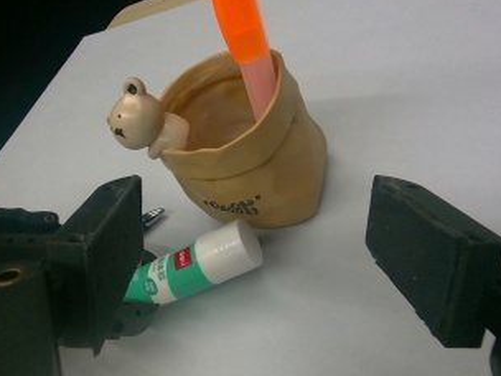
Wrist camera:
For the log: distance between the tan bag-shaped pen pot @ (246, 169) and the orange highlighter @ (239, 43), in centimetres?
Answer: 5.2 cm
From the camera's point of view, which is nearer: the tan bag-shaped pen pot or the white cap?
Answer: the tan bag-shaped pen pot
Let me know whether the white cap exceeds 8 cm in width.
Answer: no
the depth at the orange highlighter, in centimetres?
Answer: 14.1 cm
